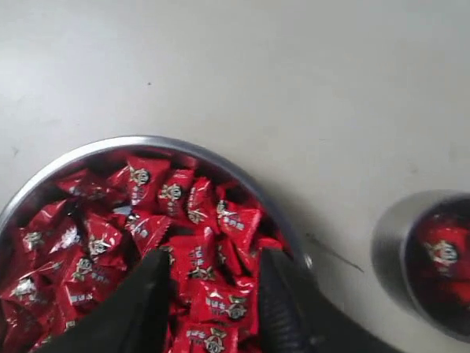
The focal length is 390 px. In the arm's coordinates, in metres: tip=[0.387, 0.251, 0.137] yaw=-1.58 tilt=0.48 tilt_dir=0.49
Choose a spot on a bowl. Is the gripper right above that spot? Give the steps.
Bowl: at (103, 155)
Spot straight below the gripper: (262, 235)
Offset right in the image ≈ -0.108 m
Offset up in the image ≈ 0.051 m
Image right, in the arm's axes = (cos(yaw), sin(yaw)) = (cos(-1.58), sin(-1.58)) = (-0.009, -1.000)
Image up, in the arm's axes = (-sin(yaw), cos(yaw)) = (1.000, -0.009)
Move = offset right × image right + offset up × image up = -0.108 × (-0.009, -1.000) + 0.051 × (1.000, -0.009) = (0.052, 0.108) m
New position = tip + move = (0.387, 0.251) + (0.052, 0.108) = (0.439, 0.359) m
Distance to move = √(0.052² + 0.108²) = 0.120 m
Lined up (within 0.02 m)? 0.120 ≥ 0.02, so no
